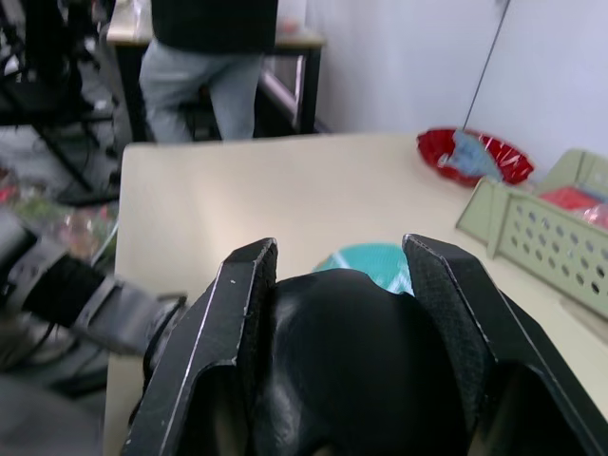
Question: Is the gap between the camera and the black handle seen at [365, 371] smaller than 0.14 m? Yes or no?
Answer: Yes

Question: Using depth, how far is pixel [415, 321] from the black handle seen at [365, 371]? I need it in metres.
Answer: Approx. 0.017 m

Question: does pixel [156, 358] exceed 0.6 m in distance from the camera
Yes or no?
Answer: No

